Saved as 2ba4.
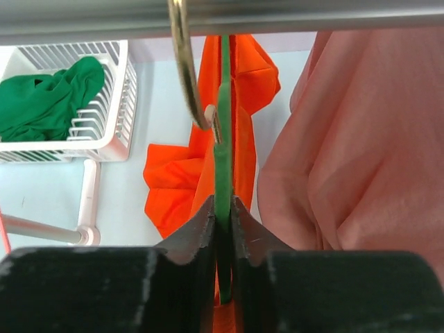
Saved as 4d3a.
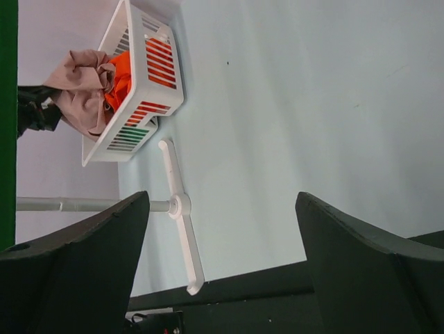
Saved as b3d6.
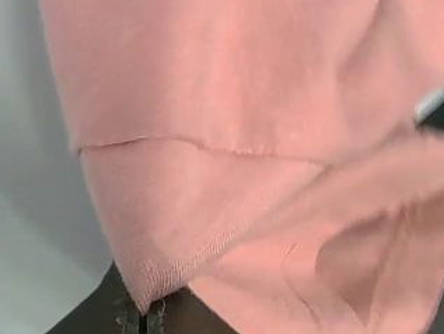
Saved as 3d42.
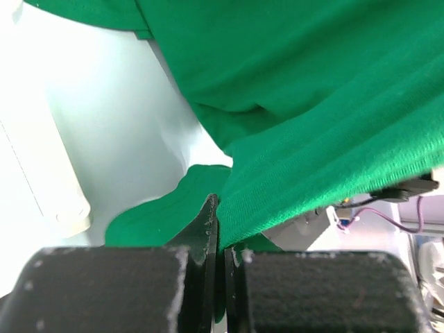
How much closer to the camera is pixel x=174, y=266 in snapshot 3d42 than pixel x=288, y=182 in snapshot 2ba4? 53.7 cm.
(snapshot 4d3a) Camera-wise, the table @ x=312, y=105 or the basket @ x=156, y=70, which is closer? The table.
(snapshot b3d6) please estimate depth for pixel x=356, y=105 22.3 cm.
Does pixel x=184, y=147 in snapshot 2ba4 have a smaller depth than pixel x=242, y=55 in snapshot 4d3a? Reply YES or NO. NO.
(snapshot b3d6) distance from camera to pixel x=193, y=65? 17.6 cm.
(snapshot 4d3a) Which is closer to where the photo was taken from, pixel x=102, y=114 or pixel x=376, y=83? Pixel x=376, y=83.
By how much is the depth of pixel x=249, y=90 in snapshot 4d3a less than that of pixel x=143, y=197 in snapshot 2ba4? 11.3 cm.
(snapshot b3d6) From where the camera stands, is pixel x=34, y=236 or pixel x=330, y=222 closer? Pixel x=34, y=236.
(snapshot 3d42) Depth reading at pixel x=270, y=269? 3.3 cm.
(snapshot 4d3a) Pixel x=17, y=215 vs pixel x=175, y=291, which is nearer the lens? Pixel x=175, y=291.
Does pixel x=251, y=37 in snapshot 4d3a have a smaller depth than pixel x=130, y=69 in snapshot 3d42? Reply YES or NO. NO.
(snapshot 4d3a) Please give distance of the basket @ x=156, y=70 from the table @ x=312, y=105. 38.7 cm.
